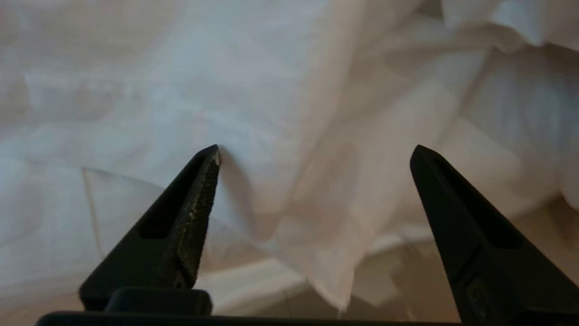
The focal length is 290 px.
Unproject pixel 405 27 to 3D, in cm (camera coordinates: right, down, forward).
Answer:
(6.4, -7.7, 16.1)

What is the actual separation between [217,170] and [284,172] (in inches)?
1.14

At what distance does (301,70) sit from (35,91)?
4.50 inches

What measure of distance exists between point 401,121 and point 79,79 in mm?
162

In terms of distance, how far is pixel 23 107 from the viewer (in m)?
0.127

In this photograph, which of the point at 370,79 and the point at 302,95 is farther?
the point at 370,79

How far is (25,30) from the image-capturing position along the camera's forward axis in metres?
0.109

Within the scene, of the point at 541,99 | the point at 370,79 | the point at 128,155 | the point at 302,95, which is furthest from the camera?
the point at 541,99

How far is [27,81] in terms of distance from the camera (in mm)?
120

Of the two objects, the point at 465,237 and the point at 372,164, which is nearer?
the point at 465,237

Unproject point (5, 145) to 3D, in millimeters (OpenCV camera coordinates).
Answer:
(-135, -10, 137)

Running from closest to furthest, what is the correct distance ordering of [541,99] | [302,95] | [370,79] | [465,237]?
[465,237]
[302,95]
[370,79]
[541,99]

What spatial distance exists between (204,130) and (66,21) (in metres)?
0.064

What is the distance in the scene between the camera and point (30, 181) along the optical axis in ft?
0.470

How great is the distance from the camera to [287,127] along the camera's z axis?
120 millimetres

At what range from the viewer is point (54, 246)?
0.151 meters

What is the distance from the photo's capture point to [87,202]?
0.150 metres

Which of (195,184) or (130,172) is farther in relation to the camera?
(130,172)

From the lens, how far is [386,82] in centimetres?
16.8

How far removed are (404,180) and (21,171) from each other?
0.204 meters

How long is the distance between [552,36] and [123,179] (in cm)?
21.8

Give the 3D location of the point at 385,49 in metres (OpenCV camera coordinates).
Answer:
(0.052, -0.065, 0.161)

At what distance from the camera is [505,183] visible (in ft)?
0.845
